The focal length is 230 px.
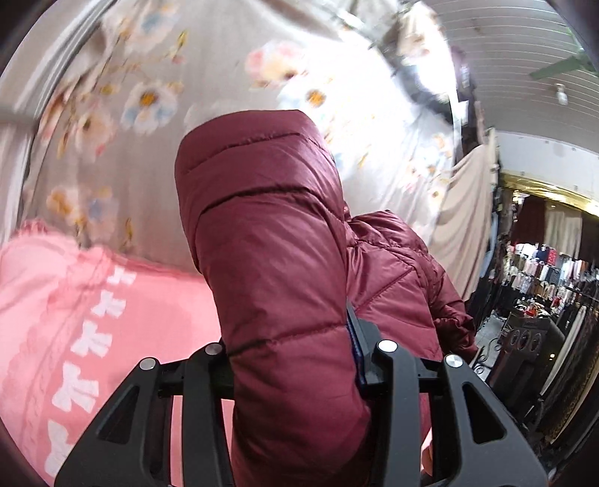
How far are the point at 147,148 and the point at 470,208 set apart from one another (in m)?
1.48

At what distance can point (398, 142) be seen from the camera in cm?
94.3

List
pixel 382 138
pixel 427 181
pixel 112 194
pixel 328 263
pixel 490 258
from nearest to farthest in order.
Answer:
pixel 328 263, pixel 112 194, pixel 382 138, pixel 427 181, pixel 490 258

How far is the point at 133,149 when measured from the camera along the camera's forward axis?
0.47 meters

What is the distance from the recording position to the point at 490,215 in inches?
42.20

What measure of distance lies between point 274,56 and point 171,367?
77.0cm

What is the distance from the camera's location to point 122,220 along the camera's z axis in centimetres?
54.8

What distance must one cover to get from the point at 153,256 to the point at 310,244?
2.416ft

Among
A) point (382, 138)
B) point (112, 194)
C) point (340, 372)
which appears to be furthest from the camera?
point (382, 138)

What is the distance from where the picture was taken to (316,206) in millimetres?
106

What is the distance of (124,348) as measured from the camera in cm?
35.4

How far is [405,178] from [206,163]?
1.11m

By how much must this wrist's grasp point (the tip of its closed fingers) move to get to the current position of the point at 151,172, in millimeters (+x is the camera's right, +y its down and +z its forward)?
(-417, -233, 396)

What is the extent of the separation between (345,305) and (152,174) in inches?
25.77

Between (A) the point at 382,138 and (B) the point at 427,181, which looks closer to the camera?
(A) the point at 382,138

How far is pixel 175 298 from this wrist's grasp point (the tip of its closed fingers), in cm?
62.5

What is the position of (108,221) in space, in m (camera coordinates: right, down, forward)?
(-0.592, -0.064, 0.528)

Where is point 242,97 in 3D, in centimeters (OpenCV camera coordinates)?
(-16.5, -41.4, 54.8)

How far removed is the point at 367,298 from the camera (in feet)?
0.68

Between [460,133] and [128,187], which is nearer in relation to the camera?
[128,187]

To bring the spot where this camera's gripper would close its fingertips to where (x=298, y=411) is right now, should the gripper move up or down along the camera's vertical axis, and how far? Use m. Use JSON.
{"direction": "down", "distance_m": 0.018}

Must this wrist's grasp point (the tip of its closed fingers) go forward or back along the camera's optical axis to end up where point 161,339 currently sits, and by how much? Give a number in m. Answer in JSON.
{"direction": "forward", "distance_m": 0.312}

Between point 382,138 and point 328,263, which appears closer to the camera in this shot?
point 328,263

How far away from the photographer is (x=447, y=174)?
1.02 m

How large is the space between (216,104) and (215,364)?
2.149 ft

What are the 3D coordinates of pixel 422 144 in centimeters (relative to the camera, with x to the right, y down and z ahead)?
(64.6, -51.7, 100.7)

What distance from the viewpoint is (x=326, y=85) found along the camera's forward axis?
2.140ft
